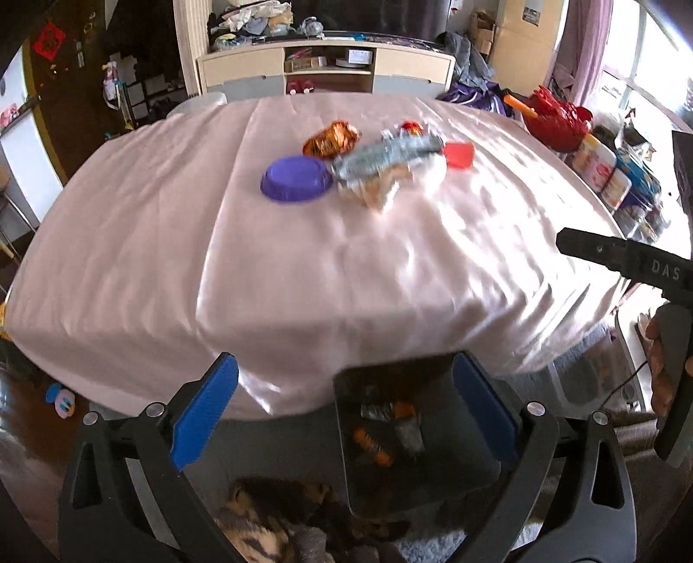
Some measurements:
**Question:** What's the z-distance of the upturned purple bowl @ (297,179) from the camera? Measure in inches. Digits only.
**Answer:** 9.6

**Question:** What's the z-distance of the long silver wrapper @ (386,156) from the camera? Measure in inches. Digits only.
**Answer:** 9.6

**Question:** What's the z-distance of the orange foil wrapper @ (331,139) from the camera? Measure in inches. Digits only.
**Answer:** 10.6

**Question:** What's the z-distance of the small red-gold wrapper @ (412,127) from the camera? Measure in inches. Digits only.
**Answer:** 12.1

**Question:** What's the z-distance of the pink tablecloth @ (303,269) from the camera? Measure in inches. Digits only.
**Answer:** 7.7

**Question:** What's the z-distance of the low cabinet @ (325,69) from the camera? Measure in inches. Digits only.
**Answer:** 46.5

